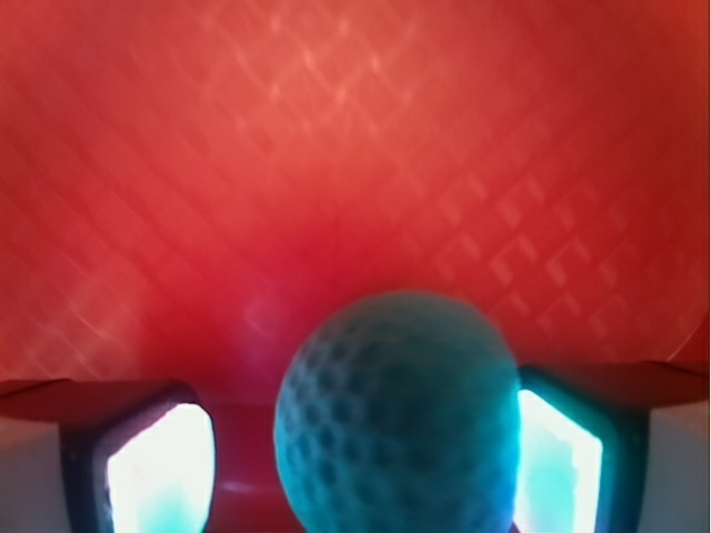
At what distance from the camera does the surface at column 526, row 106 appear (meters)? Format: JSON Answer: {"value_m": 0.070}
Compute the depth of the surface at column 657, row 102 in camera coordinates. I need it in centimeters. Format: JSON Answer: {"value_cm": 6.5}
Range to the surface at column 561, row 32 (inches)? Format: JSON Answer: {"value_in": 2.5}
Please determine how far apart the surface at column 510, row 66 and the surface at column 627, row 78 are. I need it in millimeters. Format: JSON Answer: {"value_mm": 23}
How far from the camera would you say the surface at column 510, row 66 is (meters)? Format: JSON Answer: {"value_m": 0.068}
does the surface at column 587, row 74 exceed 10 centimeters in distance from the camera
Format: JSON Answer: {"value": false}
